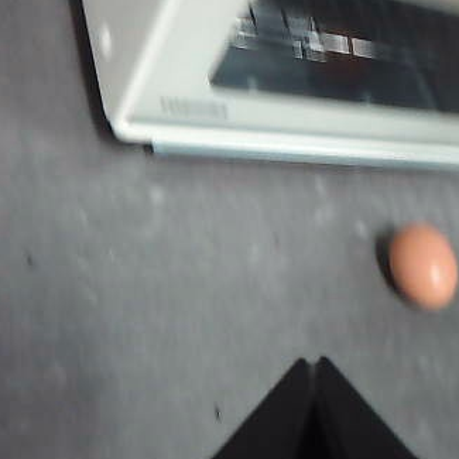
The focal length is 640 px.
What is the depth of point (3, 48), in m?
0.391
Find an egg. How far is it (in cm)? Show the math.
Position in the image: (421, 254)
Opposite edges: (409, 224), (437, 308)
Span in pixels = sqrt((437 - 409)^2 + (308 - 224)^2) = 89 px
Physical span ≈ 6.0 cm
Depth = focal length * physical span / span in pixels = 640 * 6.0 / 89 = 43.1 cm
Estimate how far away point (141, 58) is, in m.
0.317
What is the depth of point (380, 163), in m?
0.488
